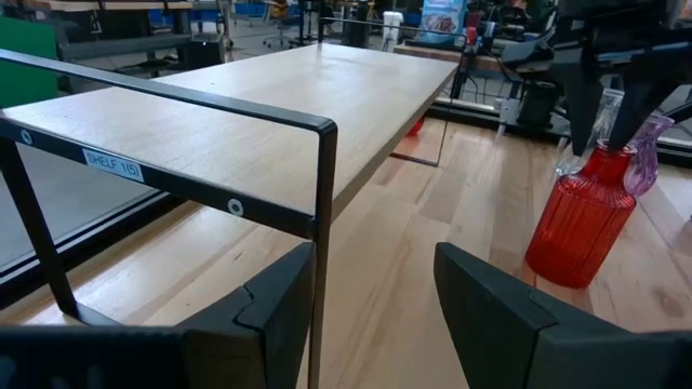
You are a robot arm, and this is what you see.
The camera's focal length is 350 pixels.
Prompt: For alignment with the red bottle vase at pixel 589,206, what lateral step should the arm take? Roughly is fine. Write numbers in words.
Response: eighteen centimetres to the right

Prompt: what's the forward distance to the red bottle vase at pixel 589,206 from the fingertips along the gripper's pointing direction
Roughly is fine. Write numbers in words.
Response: sixteen centimetres

